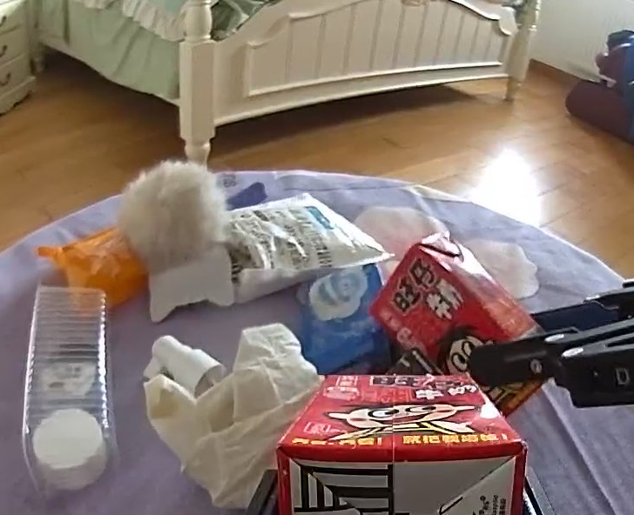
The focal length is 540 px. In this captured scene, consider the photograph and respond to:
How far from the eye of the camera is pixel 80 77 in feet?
8.267

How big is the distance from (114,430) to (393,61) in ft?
6.461

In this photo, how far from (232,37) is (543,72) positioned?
2516mm

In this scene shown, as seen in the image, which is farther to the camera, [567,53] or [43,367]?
[567,53]

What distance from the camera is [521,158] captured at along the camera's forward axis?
77.36 inches

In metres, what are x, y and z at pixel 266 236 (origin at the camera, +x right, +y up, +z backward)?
(-0.031, 0.013, -0.331)

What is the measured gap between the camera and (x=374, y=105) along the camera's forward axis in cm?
225.9

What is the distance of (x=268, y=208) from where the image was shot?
365 mm

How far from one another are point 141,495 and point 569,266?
0.321m

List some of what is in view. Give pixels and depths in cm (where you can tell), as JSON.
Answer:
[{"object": "cartoon-face carton", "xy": [397, 487], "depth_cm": 9.1}, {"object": "clear plastic tray", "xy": [67, 377]}]

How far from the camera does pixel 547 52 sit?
3.214 metres

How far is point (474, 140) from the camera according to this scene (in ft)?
6.735

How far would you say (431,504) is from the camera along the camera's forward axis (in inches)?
3.55

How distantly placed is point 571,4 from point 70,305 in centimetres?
362.9

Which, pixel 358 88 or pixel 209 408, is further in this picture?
pixel 358 88

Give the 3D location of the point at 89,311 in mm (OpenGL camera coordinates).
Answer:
(-123, -25, -272)

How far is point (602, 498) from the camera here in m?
0.214

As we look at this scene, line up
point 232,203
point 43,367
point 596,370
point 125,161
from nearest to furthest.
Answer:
point 596,370 → point 43,367 → point 232,203 → point 125,161
